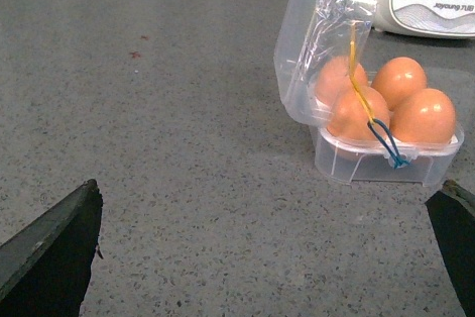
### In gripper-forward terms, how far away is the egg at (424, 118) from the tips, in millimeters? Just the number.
145

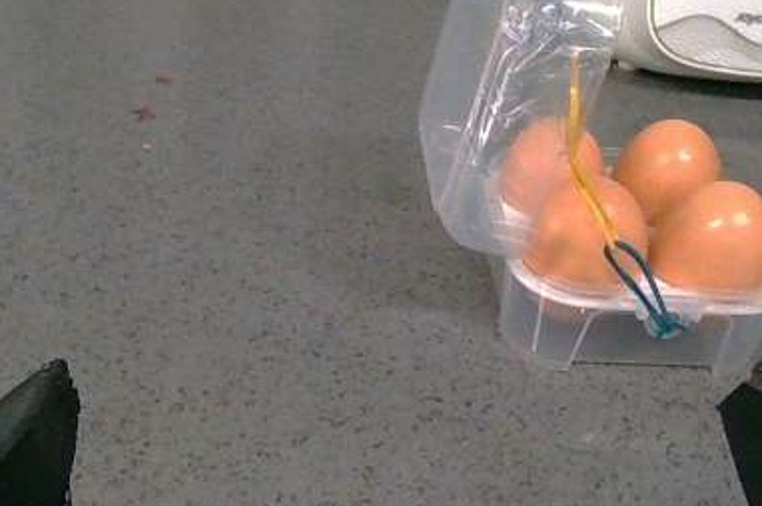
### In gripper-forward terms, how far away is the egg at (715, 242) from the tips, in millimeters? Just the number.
144

